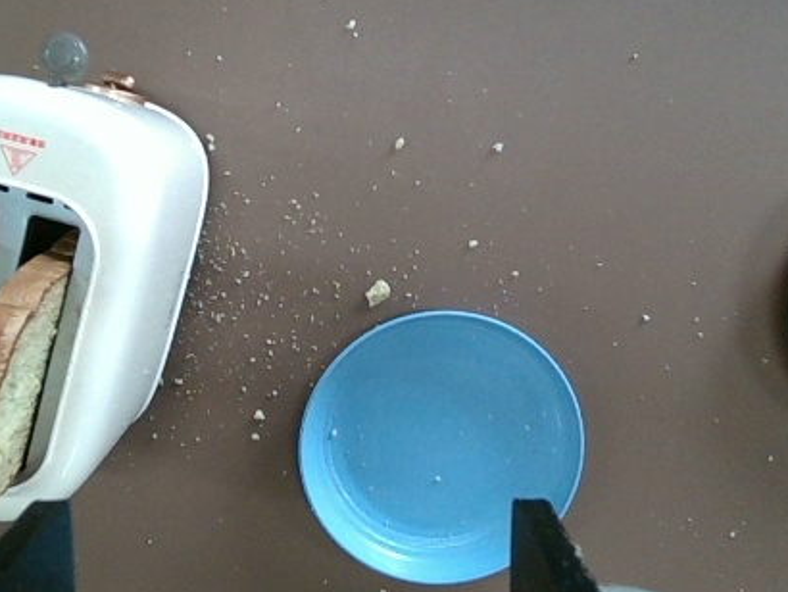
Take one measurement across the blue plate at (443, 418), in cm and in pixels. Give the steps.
Actual size ≈ 19.7 cm
Edge pixels: (336, 541), (543, 348)
Size in the image = √((543 - 336)² + (541 - 348)²) = 283 px
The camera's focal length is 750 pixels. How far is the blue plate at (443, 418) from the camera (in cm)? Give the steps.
Distance = focal length · actual size / size in the image = 750 · 19.7 / 283 = 52.2 cm
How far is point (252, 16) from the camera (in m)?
0.50
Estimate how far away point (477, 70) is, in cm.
50.7
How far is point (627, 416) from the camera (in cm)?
53.8
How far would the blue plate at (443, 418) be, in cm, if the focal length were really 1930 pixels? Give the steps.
Distance = focal length · actual size / size in the image = 1930 · 19.7 / 283 = 134.3 cm
